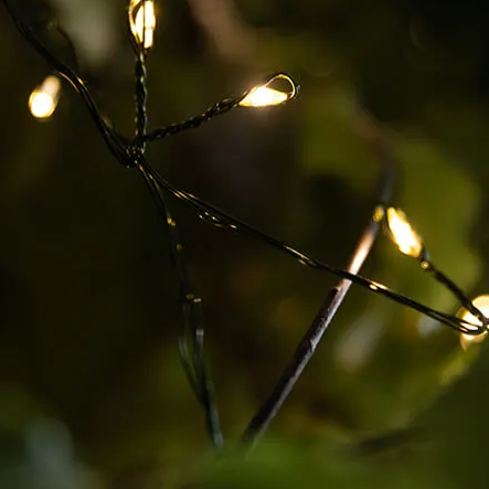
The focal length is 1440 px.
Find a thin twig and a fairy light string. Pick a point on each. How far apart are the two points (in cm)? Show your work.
Thin twig: at (326, 306), depth ≈ 27.8 cm
Fairy light string: at (82, 89), depth ≈ 29.1 cm
Offset across the image ≈ 6.4 cm
Depth offset = 29.1 - 27.8 = 1.3 cm
Total distance = sqrt(offset across the image^2 + depth offset^2) = sqrt(6.4^2 + 1.3^2) = 6.5 cm
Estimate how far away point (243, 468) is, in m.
0.213
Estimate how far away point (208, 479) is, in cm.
21.5
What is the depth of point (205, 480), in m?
0.215
